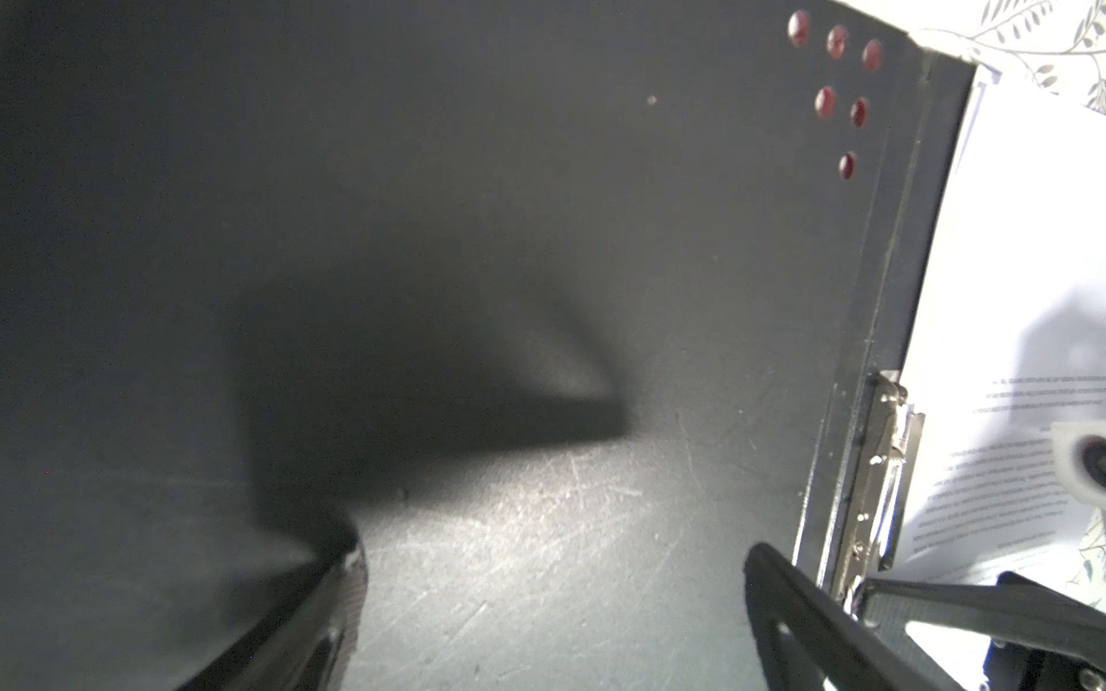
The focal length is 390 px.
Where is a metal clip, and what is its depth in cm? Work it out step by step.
Position in the image: (893, 433)
Edges: (859, 584), (902, 387)
Apparent size = sqrt((902 - 859)^2 + (584 - 387)^2) = 202 px
True size: about 7.9 cm
Depth = focal length * true size / apparent size = 390 * 7.9 / 202 = 15.3 cm
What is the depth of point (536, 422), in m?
0.10
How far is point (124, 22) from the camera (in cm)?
6.0
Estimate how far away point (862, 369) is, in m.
0.14
